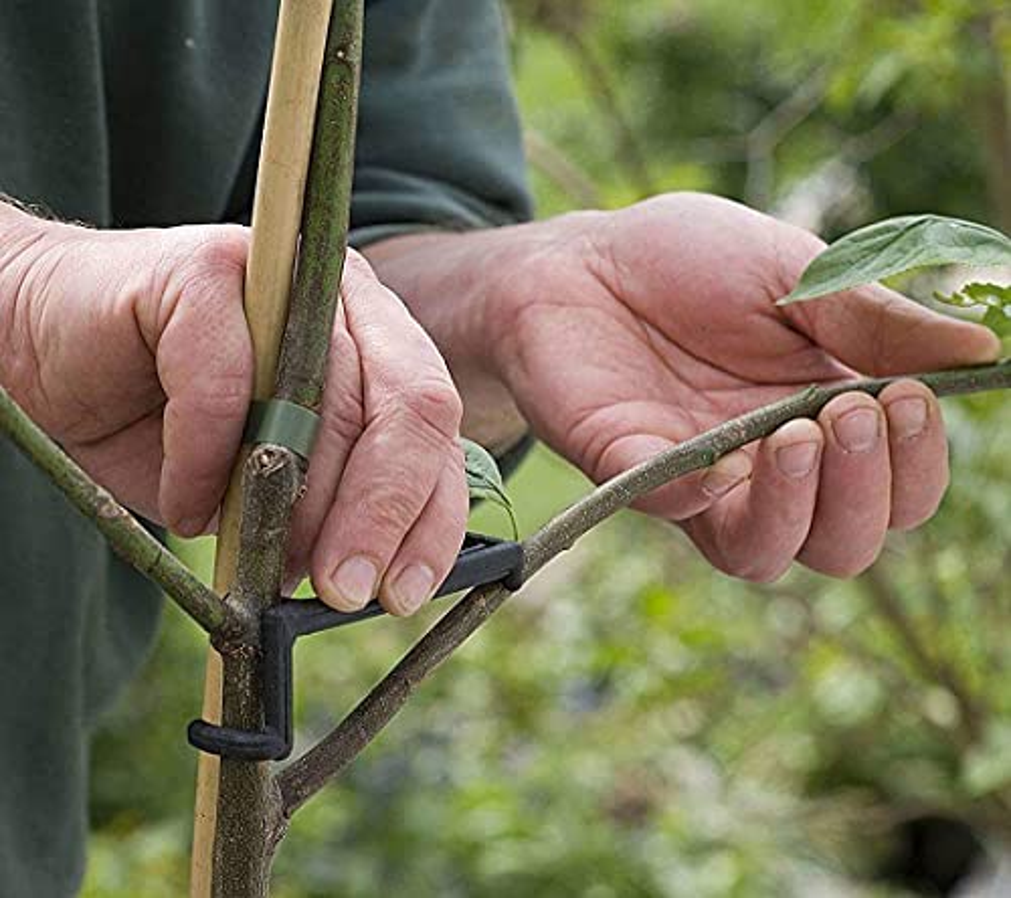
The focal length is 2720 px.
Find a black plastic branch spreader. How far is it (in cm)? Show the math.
Pixel: (318, 619)
Endpoints: (193, 741), (516, 543)
Apparent size = √((516 - 193)² + (741 - 543)²) = 379 px
True size ≈ 11.1 cm
Distance = focal length · true size / apparent size = 2720 · 11.1 / 379 = 79.7 cm
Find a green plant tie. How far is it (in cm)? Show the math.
Pixel: (282, 425)
Endpoints: (249, 417), (314, 433)
Apparent size = √((314 - 249)² + (433 - 417)²) = 67 px
True size ≈ 2.0 cm
Distance = focal length · true size / apparent size = 2720 · 2.0 / 67 = 81.2 cm
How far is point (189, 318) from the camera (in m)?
0.819
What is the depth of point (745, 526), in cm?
113.1
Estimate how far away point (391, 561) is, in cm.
83.1
